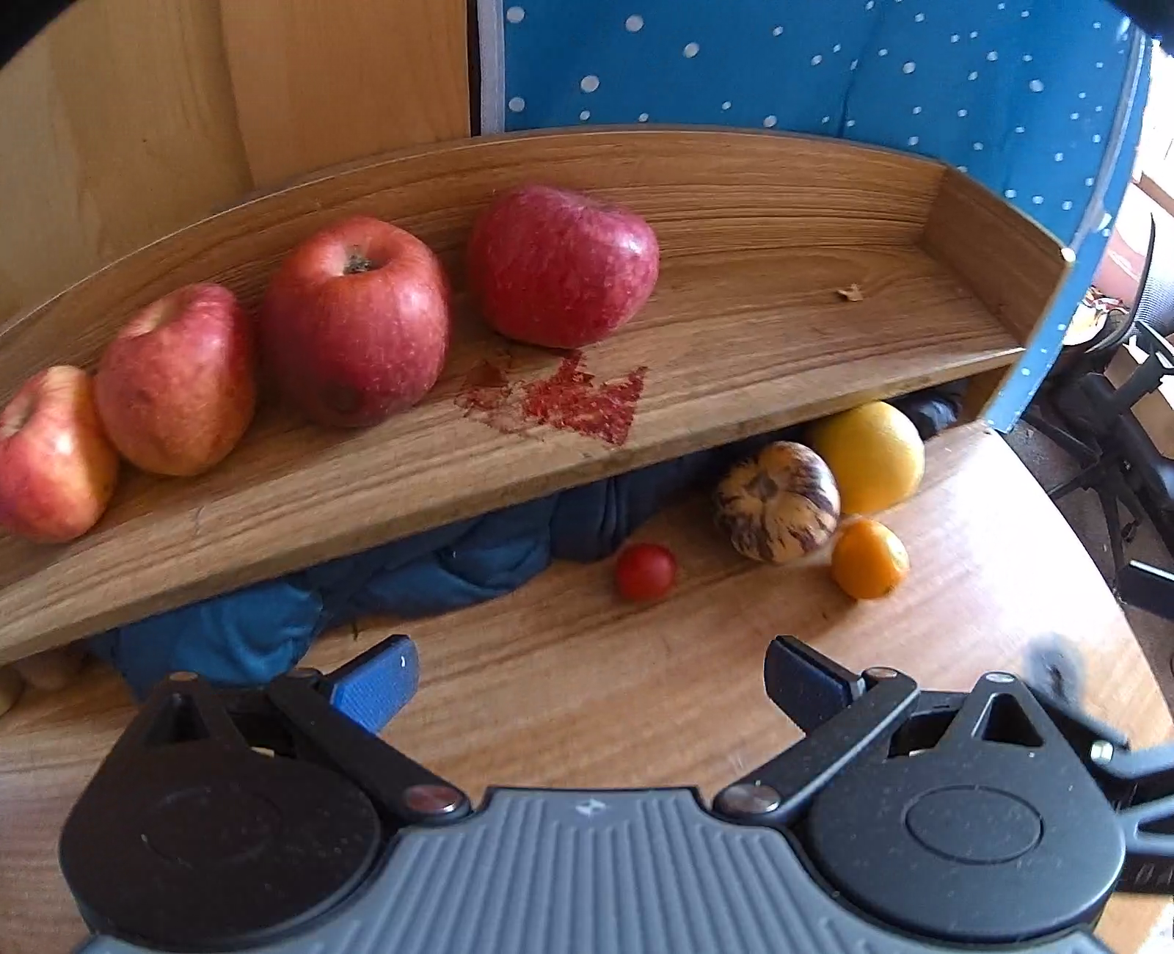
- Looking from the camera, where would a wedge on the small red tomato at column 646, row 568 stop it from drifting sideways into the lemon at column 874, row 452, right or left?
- right
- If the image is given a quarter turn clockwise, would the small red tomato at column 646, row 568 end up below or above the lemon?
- above
